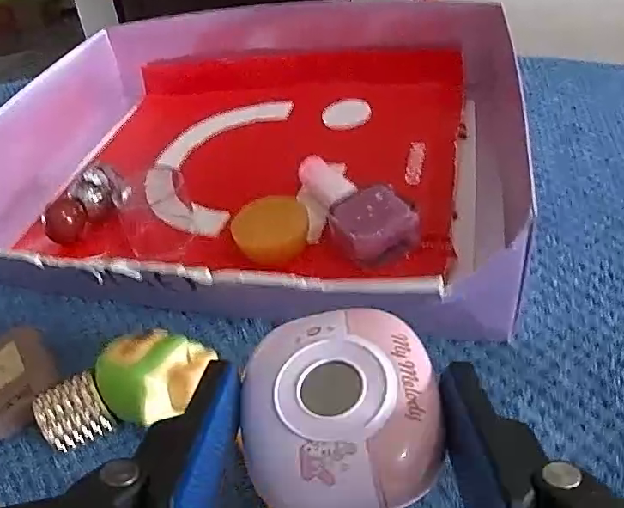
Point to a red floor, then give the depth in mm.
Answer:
(379, 138), 320 mm

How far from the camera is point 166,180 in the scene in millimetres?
324

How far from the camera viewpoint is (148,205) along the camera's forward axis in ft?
1.008

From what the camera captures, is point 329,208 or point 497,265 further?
point 329,208

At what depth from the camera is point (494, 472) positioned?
79mm

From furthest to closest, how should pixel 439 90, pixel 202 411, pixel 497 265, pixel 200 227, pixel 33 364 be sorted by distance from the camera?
pixel 439 90
pixel 200 227
pixel 33 364
pixel 497 265
pixel 202 411

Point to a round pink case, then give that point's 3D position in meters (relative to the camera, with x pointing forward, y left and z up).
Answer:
(346, 410), at (0.107, -0.007, -0.033)

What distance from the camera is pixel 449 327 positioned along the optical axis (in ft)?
0.658

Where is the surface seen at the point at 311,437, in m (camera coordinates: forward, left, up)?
(0.105, 0.000, -0.038)

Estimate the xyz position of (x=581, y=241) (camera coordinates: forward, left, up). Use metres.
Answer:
(0.237, -0.133, 0.006)

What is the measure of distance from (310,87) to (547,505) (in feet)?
1.125

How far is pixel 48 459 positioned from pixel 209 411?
0.141 metres

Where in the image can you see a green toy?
[157,388]

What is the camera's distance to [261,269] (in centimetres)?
25.3

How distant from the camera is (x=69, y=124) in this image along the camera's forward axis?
363 mm

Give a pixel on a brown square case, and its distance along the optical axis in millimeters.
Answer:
(11,388), 199 millimeters

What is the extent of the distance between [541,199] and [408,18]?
0.512 ft

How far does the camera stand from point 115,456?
19.1 cm

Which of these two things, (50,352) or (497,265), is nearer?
(497,265)

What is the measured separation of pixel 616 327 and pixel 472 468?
0.148m

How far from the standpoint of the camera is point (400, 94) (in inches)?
13.72

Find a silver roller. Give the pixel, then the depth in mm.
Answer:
(71, 419), 184 mm
